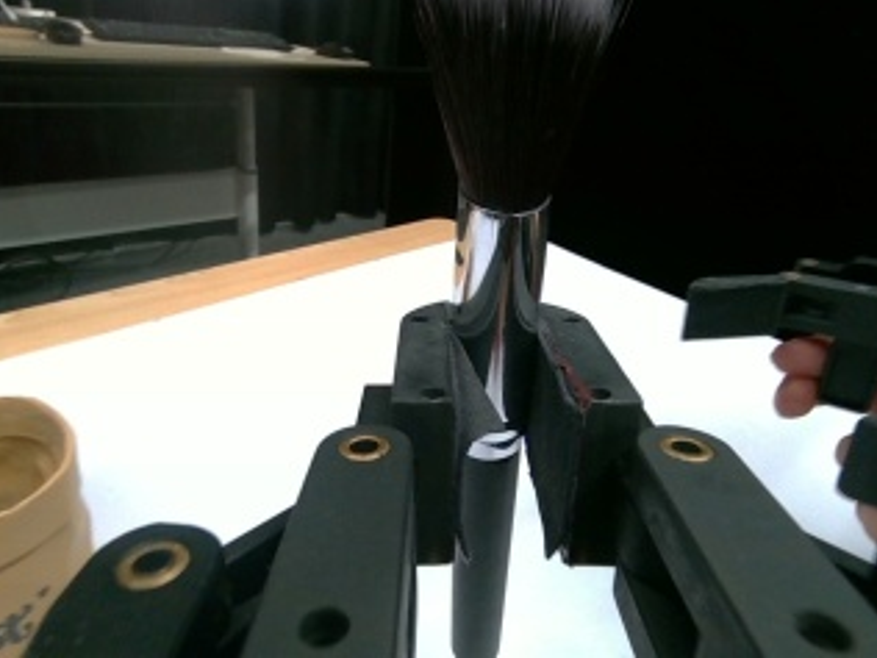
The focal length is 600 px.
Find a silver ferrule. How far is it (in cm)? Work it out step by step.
Location: (500, 237)
Endpoints: (455, 311), (538, 316)
Apparent size = √((538 − 455)² + (316 − 311)²) = 83 px
Real size ≈ 1.3 cm
Depth = focal length × real size / apparent size = 600 × 1.3 / 83 = 9.4 cm
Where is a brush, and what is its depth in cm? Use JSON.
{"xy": [514, 43], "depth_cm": 7.0}
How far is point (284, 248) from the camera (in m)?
2.407
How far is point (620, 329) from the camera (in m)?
0.489
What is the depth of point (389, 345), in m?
0.426
